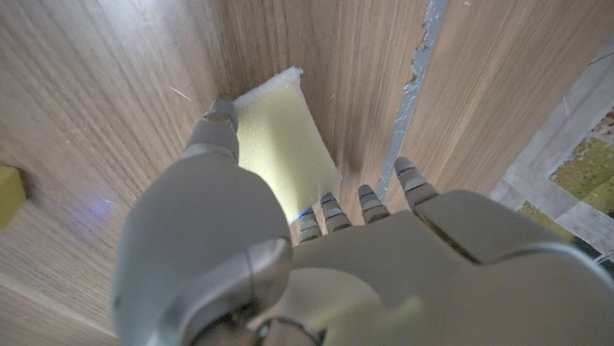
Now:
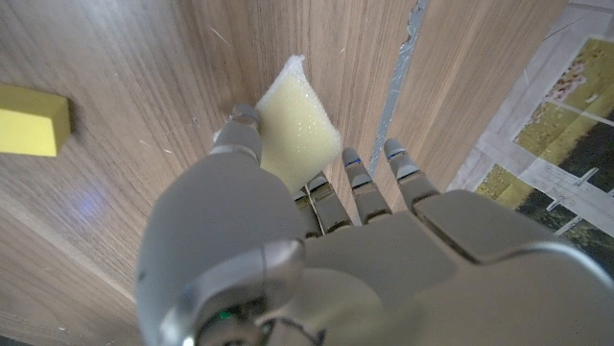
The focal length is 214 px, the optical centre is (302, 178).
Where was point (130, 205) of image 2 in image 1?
[104, 258]
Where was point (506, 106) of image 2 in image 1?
[540, 137]
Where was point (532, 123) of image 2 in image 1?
[574, 160]
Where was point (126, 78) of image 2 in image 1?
[80, 144]
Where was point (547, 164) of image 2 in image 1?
[592, 210]
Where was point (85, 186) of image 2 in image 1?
[52, 245]
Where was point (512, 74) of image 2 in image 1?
[548, 103]
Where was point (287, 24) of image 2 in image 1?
[262, 75]
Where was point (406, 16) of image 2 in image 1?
[409, 55]
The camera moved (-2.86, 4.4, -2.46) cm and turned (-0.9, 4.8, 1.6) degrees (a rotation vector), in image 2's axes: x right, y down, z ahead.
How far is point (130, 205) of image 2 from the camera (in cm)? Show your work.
In image 1: (104, 258)
Lens distortion: small, but non-square pixels can throw off triangulation
Estimated depth: about 19.9 cm
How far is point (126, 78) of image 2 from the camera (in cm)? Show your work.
In image 1: (80, 144)
Lens distortion: small, but non-square pixels can throw off triangulation
Estimated depth: about 14.2 cm
